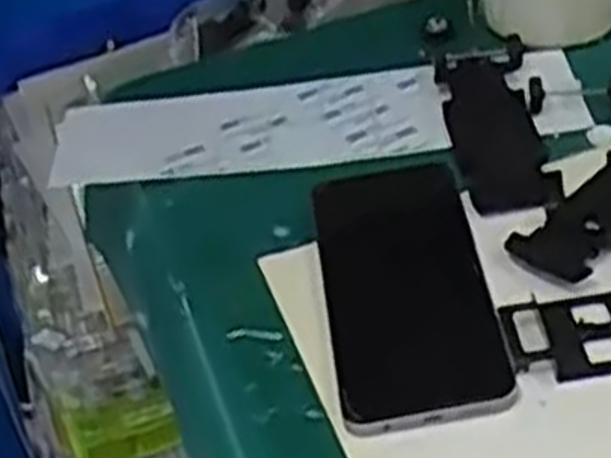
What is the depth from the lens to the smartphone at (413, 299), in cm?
54.6
